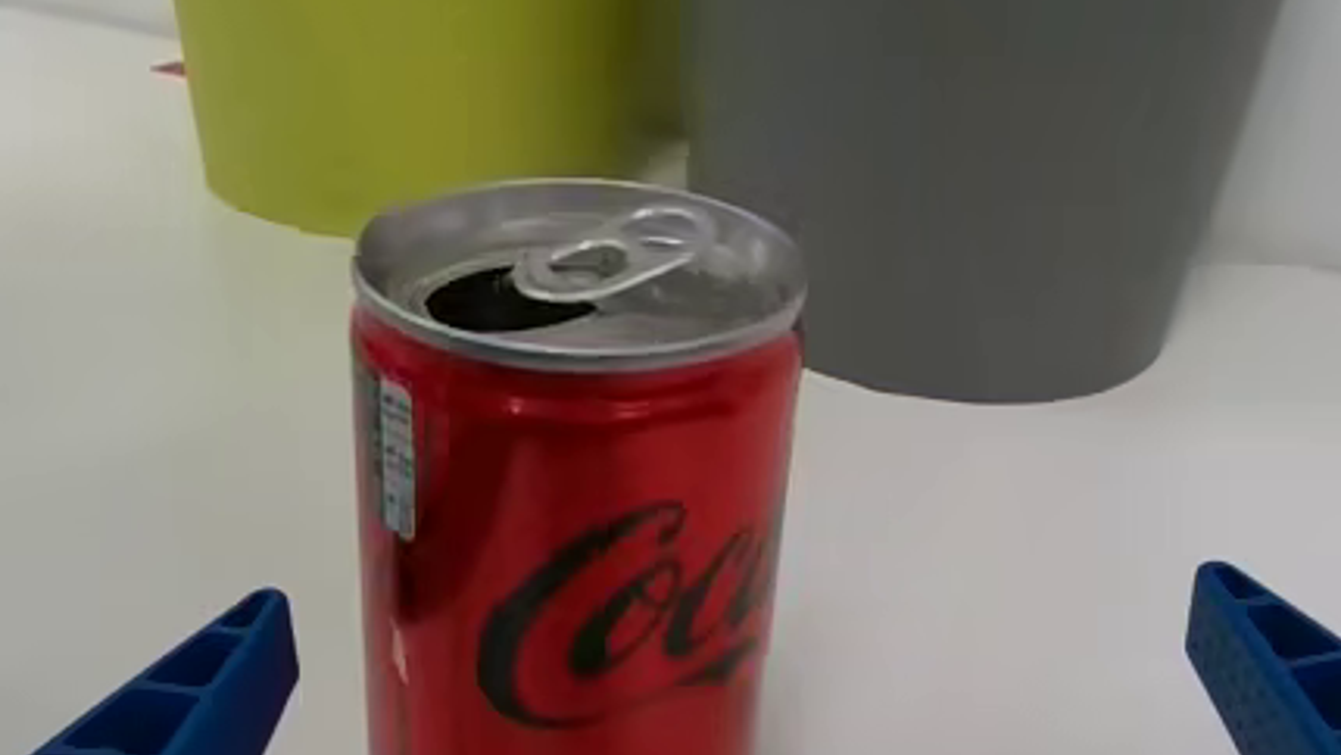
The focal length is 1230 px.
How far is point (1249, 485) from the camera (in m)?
0.313
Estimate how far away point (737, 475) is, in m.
0.133
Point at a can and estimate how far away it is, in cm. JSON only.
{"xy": [569, 606], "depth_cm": 12.9}
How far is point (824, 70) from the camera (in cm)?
31.3
